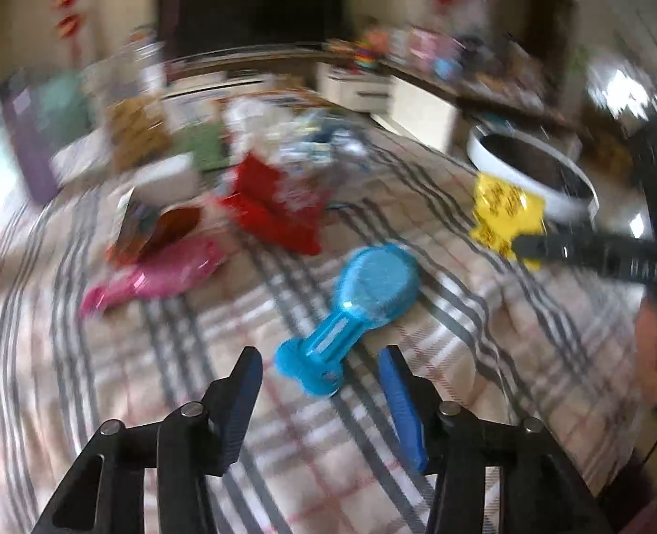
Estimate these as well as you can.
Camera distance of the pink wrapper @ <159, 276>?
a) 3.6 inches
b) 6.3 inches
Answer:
b)
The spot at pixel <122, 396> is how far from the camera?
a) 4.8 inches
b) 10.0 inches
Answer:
a)
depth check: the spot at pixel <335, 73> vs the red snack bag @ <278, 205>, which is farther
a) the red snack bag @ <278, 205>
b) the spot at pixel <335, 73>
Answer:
b)
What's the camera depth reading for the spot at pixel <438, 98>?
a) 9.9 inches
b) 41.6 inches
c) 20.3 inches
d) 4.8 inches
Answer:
b)
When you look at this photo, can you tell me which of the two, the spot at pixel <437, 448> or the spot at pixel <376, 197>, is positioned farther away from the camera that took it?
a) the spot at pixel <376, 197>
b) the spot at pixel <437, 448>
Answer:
a)
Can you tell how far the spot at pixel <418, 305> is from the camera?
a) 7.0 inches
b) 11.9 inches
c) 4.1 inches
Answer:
a)
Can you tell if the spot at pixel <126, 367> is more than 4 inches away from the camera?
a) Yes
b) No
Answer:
a)
